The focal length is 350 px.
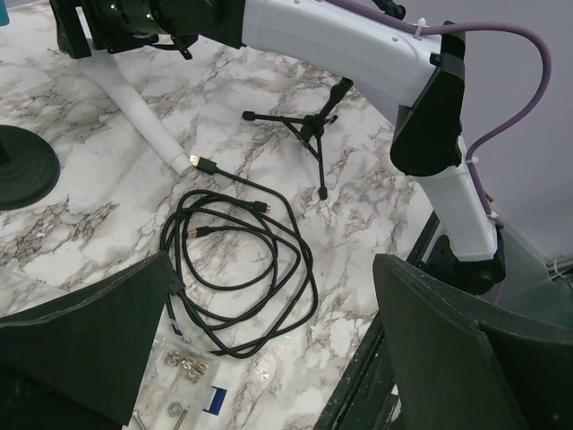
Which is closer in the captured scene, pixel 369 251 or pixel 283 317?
pixel 283 317

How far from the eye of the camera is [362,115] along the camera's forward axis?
74.6cm

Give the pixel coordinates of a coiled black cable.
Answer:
[237,260]

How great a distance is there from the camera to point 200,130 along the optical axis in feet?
1.818

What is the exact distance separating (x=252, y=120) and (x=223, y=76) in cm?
10.1

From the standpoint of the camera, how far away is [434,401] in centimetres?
9.0

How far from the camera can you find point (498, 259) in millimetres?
493

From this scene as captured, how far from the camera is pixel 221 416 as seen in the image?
0.399 metres

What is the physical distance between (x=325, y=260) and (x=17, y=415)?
49.7cm

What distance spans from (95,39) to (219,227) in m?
0.269

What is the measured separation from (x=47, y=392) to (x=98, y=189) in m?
0.432

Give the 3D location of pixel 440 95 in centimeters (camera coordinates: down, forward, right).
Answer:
(-11.0, 30.9, 13.5)

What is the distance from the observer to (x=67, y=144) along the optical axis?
1.498ft

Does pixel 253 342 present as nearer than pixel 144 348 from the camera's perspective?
No

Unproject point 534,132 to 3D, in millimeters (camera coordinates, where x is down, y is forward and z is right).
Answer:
(-169, 672, 475)

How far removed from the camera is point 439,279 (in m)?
0.603

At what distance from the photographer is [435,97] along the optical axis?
1.023 feet

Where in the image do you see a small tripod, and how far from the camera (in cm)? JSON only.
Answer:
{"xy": [313, 125], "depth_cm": 57.4}

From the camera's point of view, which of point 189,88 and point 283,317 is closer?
point 283,317
